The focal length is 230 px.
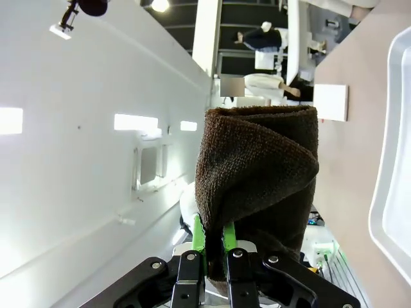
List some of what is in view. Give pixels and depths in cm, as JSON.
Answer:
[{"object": "cloth", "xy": [257, 180], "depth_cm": 12.6}]

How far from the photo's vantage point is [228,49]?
5927 mm

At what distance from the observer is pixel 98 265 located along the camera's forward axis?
2.346 meters

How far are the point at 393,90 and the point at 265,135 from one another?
14.53 inches

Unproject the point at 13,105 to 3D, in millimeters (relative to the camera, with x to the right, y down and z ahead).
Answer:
(-1391, -386, 1253)

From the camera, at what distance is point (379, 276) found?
0.970ft

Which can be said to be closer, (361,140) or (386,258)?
(386,258)

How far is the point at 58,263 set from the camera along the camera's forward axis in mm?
1740

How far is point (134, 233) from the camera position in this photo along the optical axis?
123.06 inches

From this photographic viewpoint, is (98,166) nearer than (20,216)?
No

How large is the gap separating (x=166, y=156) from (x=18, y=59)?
2.873m

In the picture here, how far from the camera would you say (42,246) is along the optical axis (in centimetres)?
157.6

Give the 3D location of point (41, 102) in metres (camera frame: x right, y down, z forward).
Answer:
(-1.306, -0.450, 1.508)

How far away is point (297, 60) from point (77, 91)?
1.942 metres

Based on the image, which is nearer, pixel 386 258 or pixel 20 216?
pixel 386 258

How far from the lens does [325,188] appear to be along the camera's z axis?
742mm

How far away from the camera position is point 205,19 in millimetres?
5296

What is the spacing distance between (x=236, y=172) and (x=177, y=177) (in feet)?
14.400
